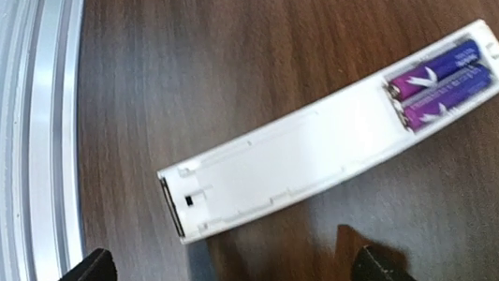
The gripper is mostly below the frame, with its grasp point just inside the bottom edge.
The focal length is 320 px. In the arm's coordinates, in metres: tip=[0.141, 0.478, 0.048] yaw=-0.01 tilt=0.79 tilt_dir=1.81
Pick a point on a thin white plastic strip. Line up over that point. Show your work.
Thin white plastic strip: at (331, 140)
Spot straight below the gripper: (252, 256)
Gap right in the picture ~ 0.034 m
Gap up in the picture ~ 0.042 m
Picture right, in the arm's axes = (cos(yaw), sin(yaw)) = (cos(-0.01), sin(-0.01)) = (1.000, -0.010)
Picture up, in the arm's axes = (-sin(yaw), cos(yaw)) = (0.010, 1.000)
Move = gap right * picture right + gap up * picture up = 0.034 * (1.000, -0.010) + 0.042 * (0.010, 1.000) = (0.034, 0.042) m
Target = tip + move = (0.141, 0.478) + (0.034, 0.042) = (0.175, 0.520) m
Distance to move = sqrt(0.034**2 + 0.042**2) = 0.054 m
Lined up before moving (within 0.02 m)? 0.054 >= 0.02, so no
